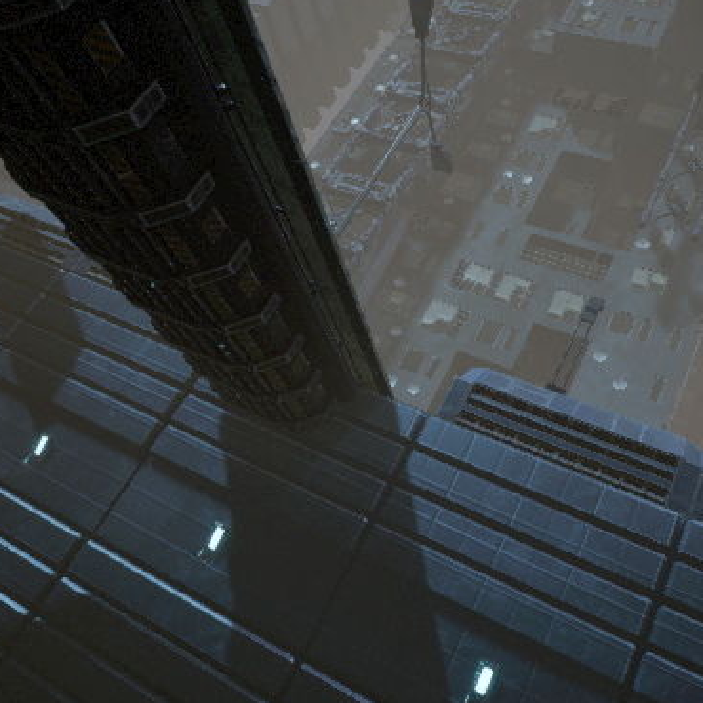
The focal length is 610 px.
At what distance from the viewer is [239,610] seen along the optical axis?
13.1m

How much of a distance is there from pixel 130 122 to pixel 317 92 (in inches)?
2281

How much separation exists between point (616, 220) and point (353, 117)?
18.6 m

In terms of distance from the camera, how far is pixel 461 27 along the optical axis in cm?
4445

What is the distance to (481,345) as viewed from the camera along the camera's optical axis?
31092 mm

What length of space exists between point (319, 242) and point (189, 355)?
437cm

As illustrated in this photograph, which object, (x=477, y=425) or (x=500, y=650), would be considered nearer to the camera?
(x=500, y=650)

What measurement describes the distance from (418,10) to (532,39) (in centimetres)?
2204

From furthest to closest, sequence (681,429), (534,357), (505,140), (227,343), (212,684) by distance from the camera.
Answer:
(681,429)
(505,140)
(534,357)
(212,684)
(227,343)

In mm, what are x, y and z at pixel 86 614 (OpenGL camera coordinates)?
(-5753, -5832, -13619)

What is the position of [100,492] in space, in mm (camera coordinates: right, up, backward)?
(-6066, -3520, -15382)

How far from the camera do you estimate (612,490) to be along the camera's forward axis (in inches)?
483

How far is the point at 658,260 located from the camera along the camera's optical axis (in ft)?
103

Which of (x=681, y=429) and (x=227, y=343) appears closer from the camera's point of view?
(x=227, y=343)

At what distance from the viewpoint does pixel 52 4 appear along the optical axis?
628 centimetres

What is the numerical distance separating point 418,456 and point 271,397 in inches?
140

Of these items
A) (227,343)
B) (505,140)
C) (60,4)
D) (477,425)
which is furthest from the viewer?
(505,140)

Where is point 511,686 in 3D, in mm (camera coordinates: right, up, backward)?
(3103, -6500, -11022)

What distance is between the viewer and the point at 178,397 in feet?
52.8

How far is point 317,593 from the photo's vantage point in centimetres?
1285

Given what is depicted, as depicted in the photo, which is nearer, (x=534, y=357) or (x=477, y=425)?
(x=477, y=425)

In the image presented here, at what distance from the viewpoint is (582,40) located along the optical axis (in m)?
37.2

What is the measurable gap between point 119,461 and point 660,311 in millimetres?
26043
